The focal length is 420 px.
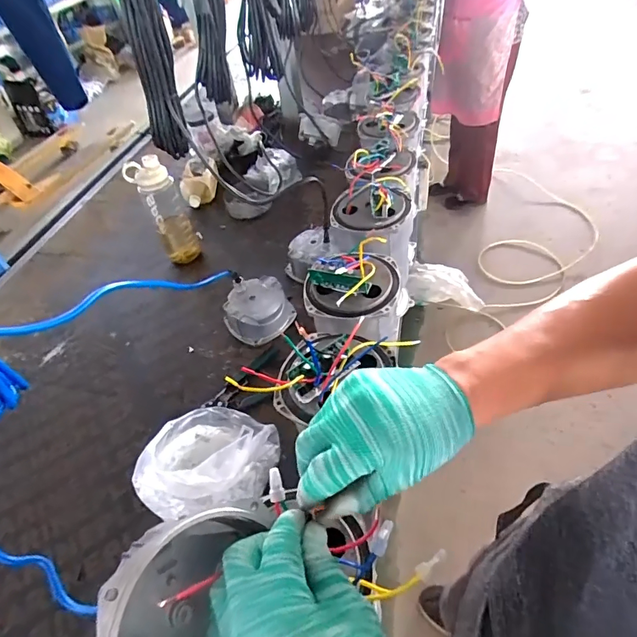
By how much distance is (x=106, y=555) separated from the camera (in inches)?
24.29

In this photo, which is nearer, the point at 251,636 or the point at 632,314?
the point at 251,636

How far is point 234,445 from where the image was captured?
525mm

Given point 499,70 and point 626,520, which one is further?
point 499,70

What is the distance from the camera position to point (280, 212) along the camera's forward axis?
3.845 feet

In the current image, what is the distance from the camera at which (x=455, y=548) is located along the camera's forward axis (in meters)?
1.284

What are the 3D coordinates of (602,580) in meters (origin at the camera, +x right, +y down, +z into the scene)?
(0.157, 0.144, 0.233)

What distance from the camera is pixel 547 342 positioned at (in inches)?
13.15

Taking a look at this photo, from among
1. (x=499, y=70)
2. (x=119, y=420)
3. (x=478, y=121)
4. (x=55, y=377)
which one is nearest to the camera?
(x=119, y=420)

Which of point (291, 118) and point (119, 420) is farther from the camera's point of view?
point (291, 118)

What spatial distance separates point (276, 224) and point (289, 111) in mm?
546

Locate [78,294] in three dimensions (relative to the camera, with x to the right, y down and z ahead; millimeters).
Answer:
(-601, -60, 1059)

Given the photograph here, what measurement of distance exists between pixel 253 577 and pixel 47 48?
35.88 inches

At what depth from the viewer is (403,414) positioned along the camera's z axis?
0.288 m

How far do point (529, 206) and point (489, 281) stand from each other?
74.3 cm

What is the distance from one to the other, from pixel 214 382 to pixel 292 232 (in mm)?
541

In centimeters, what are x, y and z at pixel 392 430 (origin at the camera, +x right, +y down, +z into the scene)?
(4.9, 7.4, 28.0)

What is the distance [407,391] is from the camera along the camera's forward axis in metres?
0.308

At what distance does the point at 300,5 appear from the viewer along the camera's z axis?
1.357 m

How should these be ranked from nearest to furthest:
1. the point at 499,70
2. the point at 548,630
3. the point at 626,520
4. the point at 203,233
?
the point at 626,520 → the point at 548,630 → the point at 203,233 → the point at 499,70

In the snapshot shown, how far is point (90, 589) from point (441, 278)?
5.169 feet

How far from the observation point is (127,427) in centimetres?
75.0

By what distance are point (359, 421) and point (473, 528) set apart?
1223 millimetres
